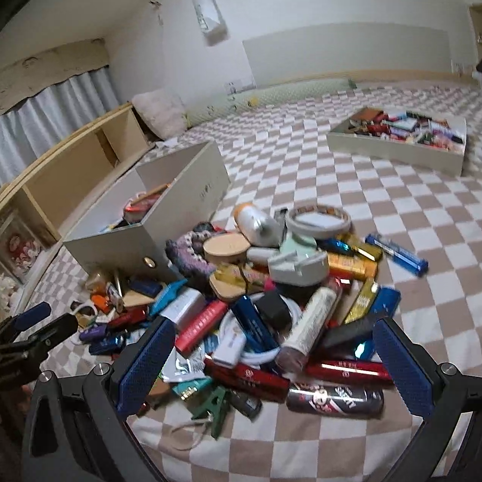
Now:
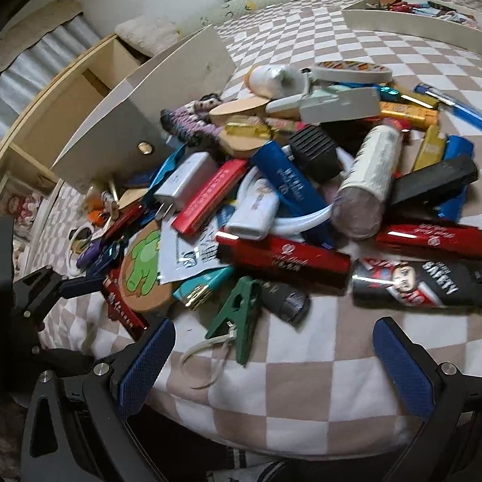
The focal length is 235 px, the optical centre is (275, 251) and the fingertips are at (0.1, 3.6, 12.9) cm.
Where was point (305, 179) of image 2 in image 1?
[265, 328]
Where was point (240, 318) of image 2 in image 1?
[215, 410]
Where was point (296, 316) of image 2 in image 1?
[252, 413]
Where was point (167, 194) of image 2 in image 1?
[169, 318]
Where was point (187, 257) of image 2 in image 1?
[182, 367]
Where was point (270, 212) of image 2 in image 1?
[239, 348]
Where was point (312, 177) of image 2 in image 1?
[270, 325]
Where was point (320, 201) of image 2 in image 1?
[273, 343]
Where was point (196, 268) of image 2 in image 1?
[189, 376]
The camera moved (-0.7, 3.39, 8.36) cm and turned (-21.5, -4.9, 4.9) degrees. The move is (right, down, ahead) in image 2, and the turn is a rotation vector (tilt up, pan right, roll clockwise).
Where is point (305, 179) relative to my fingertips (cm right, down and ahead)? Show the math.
In image 1: (265, 328)
Lens distortion: too large to triangulate
Depth by eye ~ 14.1 cm
Right of the camera ~ 1.9 cm
Down from the camera ~ -4.5 cm
From the fingertips = (right, down, depth) - fingertips = (1.9, -4.5, 14.1) - (0.1, 3.6, 12.9) = (1.8, -8.1, 1.2) cm
Between the fingers? no
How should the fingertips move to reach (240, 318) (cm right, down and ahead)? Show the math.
In image 1: (215, 410)
Lens distortion: too large to triangulate
Depth by eye ~ 12.9 cm
Right of the camera = (x - centre x) * depth / focal length = (240 - 275) * 12.9 / 235 = -1.9 cm
Down from the camera = (y - centre y) * depth / focal length = (318 - 251) * 12.9 / 235 = 3.7 cm
From the fingertips = (right, down, depth) - fingertips = (-1.9, 3.7, 12.9) - (0.1, 3.6, 12.9) = (-2.0, 0.1, 0.0) cm
Between the fingers? maybe
